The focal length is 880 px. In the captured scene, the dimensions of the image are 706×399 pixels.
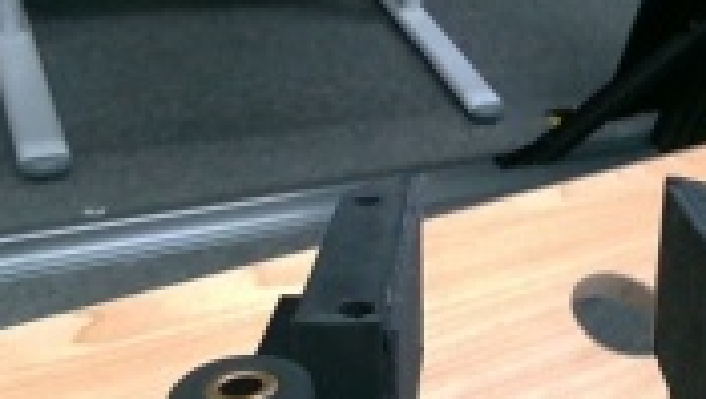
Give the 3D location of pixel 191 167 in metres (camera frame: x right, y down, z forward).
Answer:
(-0.244, -0.050, 1.390)

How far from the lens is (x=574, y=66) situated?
1813 millimetres

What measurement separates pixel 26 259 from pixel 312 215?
39.0cm

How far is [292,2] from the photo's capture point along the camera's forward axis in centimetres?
181.2

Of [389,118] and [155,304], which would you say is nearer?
[155,304]

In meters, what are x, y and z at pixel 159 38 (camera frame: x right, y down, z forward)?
(-0.346, -0.293, 1.642)

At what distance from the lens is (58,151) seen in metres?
1.31

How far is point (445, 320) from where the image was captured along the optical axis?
0.38 meters

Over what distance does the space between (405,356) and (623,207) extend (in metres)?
0.39

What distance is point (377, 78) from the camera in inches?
65.01

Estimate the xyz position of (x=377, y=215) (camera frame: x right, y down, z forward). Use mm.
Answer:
(3, 2, 95)

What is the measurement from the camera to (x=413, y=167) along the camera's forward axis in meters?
1.47

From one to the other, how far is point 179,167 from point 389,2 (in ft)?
2.17

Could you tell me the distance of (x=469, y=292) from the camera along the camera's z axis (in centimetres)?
39.0

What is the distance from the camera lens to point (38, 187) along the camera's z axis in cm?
131.1

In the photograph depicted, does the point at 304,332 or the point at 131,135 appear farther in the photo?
the point at 131,135

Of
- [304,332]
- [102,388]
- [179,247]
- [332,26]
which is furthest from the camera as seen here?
[332,26]

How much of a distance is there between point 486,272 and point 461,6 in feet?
5.27

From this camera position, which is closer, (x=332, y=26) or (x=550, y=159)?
(x=550, y=159)

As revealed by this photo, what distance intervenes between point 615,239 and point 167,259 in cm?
89.9

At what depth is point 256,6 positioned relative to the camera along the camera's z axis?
5.846ft

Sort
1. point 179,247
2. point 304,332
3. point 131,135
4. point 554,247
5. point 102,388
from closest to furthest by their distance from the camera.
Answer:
point 304,332
point 102,388
point 554,247
point 179,247
point 131,135

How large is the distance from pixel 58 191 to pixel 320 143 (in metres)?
0.41
